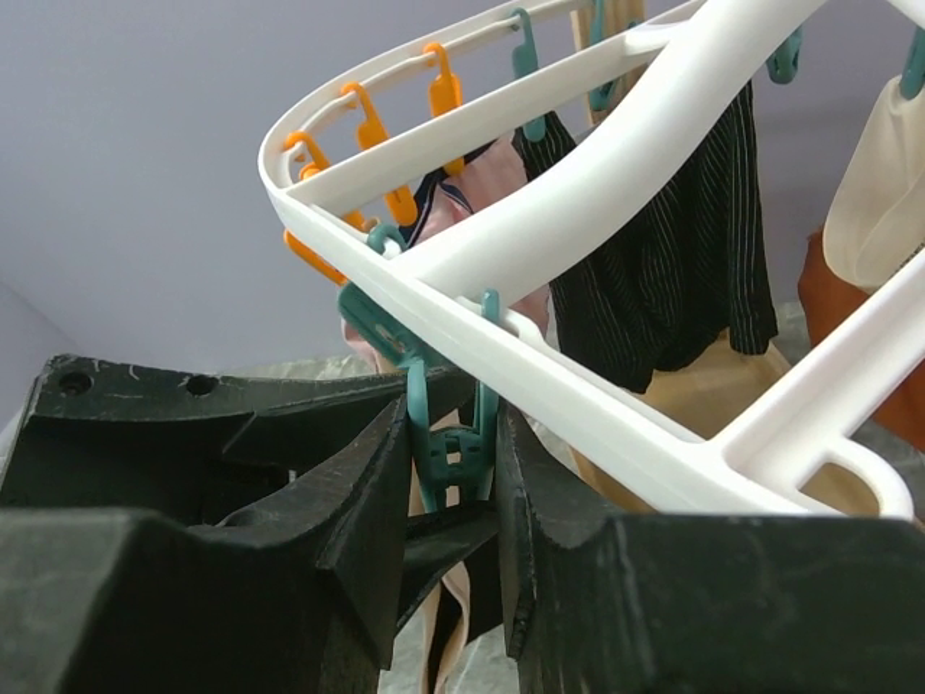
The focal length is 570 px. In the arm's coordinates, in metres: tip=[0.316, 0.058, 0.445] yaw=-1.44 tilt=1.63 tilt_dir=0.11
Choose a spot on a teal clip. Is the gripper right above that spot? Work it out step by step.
Teal clip: pixel (473, 441)
Going straight down, the gripper lands at: (453, 414)
Error right in the image ≈ 0.006 m
Error up in the image ≈ -0.010 m
Image right, in the arm's axes = (cos(yaw), sin(yaw)) = (cos(-1.44), sin(-1.44)) = (0.130, -0.991)
Image up, in the arm's axes = (-sin(yaw), cos(yaw)) = (0.991, 0.130)
Move = error right × image right + error up × image up = 0.006 × (0.130, -0.991) + (-0.010) × (0.991, 0.130) = (-0.009, -0.007) m
Goal = tip + move = (0.316, 0.058) + (-0.009, -0.007) = (0.307, 0.051) m
Distance to move = √((-0.009)² + (-0.007)²) = 0.011 m
Lined up (within 0.02 m)? 0.011 < 0.02, so yes
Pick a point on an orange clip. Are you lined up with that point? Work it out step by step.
Orange clip: pixel (444, 93)
Going straight down, the gripper lands at: (453, 414)
Error right in the image ≈ -0.012 m
Error up in the image ≈ 0.204 m
Image right, in the arm's axes = (cos(yaw), sin(yaw)) = (cos(-1.44), sin(-1.44)) = (0.130, -0.991)
Image up, in the arm's axes = (-sin(yaw), cos(yaw)) = (0.991, 0.130)
Move = error right × image right + error up × image up = -0.012 × (0.130, -0.991) + 0.204 × (0.991, 0.130) = (0.201, 0.038) m
Goal = tip + move = (0.316, 0.058) + (0.201, 0.038) = (0.517, 0.096) m
Distance to move = √(0.201² + 0.038²) = 0.205 m
Lined up (within 0.02 m)? 0.205 ≥ 0.02, so no
